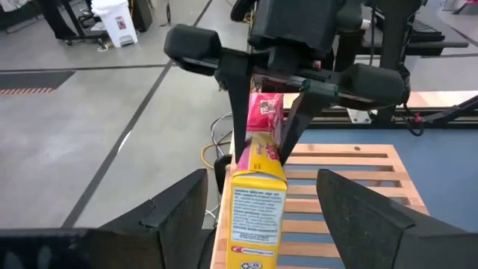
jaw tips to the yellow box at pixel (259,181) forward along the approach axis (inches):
2.0
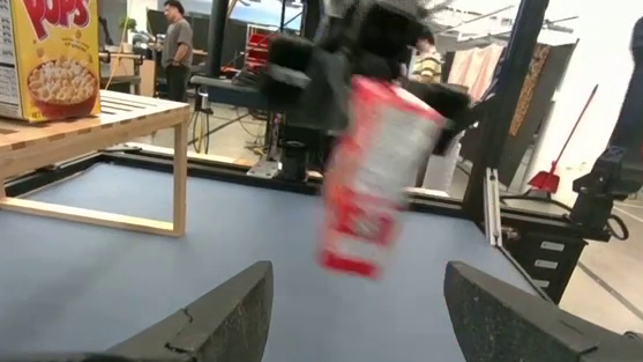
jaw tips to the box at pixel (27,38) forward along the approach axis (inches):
5.9
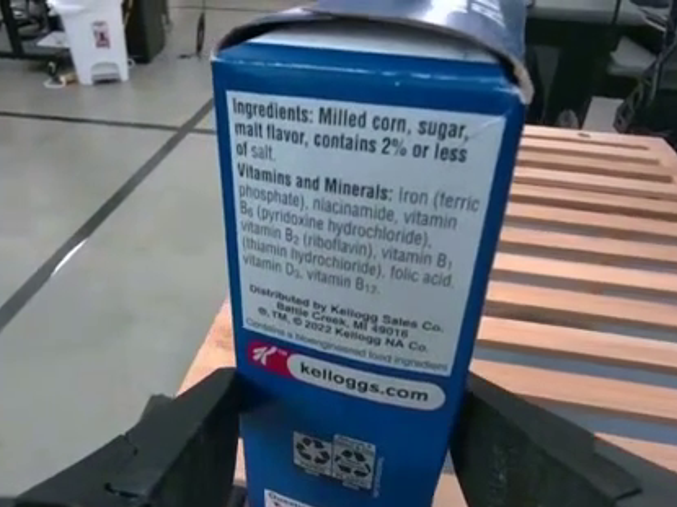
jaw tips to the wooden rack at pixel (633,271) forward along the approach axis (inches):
5.6
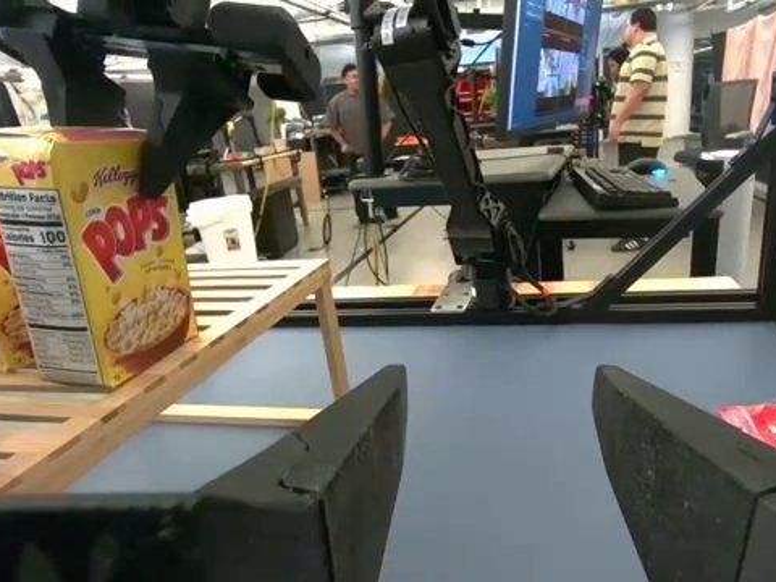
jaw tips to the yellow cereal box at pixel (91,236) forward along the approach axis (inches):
6.1
